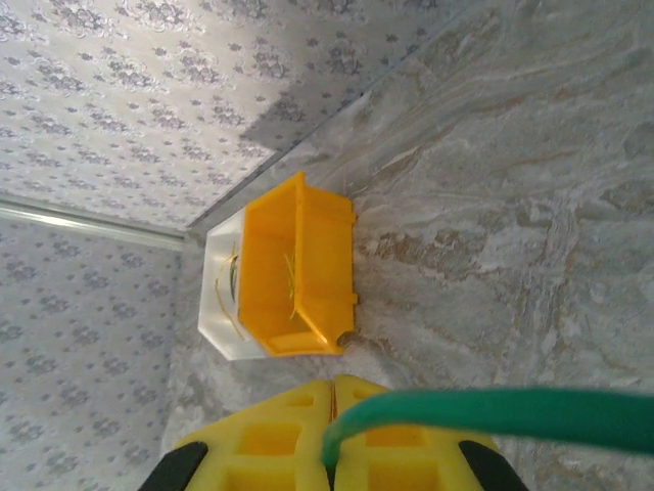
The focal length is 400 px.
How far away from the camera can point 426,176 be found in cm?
37.6

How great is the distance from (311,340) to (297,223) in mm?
117

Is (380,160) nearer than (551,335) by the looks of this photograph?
No

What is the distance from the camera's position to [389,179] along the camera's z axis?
41.6cm

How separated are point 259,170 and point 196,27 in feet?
0.950

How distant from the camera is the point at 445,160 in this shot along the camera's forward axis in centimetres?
36.2

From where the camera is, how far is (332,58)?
463mm

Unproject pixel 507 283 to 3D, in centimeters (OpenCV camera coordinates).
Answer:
(13.2, 2.8, 29.3)

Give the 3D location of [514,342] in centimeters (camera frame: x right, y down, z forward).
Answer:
(13.2, 6.8, 28.0)

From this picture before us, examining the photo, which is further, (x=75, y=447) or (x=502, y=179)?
(x=75, y=447)

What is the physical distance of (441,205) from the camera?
356mm

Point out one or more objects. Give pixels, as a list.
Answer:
- green cable (511, 409)

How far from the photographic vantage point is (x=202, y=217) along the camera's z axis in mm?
864

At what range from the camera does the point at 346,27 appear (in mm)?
421

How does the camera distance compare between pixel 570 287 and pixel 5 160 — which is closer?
pixel 570 287

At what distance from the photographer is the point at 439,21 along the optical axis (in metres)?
0.399

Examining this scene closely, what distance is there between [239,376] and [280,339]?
196 millimetres

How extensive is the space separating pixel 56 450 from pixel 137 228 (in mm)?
459
